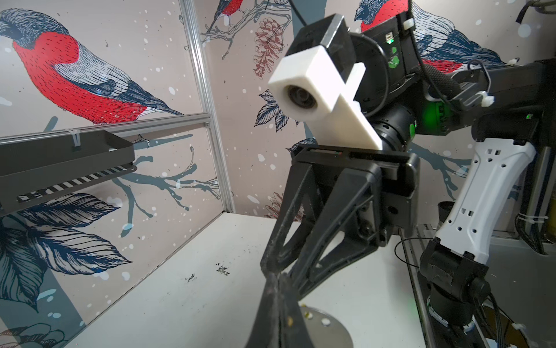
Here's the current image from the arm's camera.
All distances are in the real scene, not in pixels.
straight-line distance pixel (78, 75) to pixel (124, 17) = 22 cm
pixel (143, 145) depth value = 63 cm
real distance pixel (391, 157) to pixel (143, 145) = 71 cm
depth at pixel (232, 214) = 89 cm
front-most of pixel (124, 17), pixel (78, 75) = pixel (78, 75)
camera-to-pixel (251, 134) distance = 80 cm
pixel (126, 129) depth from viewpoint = 55 cm
